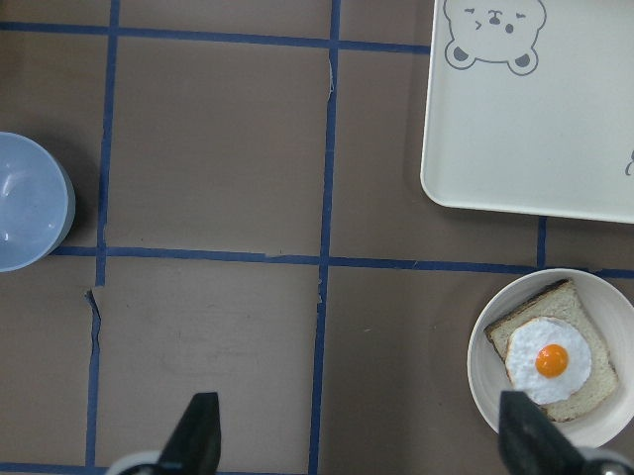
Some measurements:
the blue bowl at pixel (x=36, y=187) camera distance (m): 0.48
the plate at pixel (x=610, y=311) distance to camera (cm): 50
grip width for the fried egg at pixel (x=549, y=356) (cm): 9
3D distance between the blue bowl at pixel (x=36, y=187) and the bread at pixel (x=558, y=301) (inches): 22
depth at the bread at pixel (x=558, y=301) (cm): 49
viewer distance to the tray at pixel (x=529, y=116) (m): 0.51
